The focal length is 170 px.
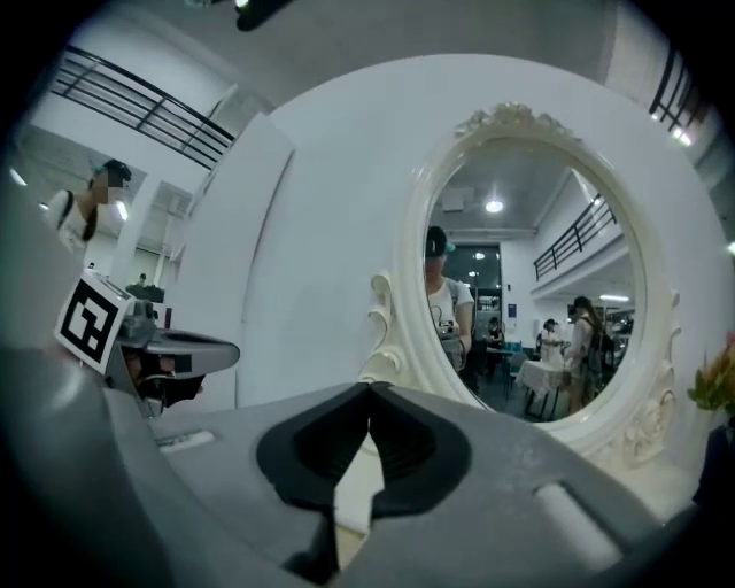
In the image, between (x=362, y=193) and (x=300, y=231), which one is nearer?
(x=362, y=193)

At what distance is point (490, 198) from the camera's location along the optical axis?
0.288 meters

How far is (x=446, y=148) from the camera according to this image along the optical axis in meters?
0.284

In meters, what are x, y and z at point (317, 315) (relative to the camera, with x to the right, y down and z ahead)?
(-0.124, 0.052, 0.404)

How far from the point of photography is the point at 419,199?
288 mm

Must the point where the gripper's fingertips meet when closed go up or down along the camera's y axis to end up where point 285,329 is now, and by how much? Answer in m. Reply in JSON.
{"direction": "down", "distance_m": 0.045}

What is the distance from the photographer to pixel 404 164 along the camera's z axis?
1.243 feet

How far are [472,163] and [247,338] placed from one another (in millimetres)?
829

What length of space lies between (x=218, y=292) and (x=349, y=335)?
0.490 m

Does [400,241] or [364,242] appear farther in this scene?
[364,242]

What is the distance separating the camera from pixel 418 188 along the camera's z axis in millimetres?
298

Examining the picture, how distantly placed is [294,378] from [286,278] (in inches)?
11.06

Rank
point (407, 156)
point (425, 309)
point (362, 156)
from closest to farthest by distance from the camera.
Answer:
point (425, 309), point (407, 156), point (362, 156)

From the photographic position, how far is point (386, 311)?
0.282 m

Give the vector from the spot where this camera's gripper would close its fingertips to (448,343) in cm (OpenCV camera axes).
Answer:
(12.7, 2.4, 13.8)

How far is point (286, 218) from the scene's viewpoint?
551 millimetres

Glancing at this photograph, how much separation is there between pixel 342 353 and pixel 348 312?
87mm

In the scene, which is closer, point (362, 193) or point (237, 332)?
point (362, 193)

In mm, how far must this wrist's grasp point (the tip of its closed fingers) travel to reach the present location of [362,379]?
196

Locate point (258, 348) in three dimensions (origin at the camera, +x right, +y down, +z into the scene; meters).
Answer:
(-0.354, 0.177, 0.489)

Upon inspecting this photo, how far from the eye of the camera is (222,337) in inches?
19.06

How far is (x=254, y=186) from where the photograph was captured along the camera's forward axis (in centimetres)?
54.9

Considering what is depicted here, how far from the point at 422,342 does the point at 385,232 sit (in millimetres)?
243

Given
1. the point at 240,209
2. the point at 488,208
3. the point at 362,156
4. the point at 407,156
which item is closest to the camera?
the point at 488,208

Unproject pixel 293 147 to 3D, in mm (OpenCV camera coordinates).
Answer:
(-379, -731, 674)

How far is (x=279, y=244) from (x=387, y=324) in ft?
1.556

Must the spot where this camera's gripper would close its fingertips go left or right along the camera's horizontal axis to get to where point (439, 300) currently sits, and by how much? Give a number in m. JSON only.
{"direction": "right", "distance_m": 0.121}
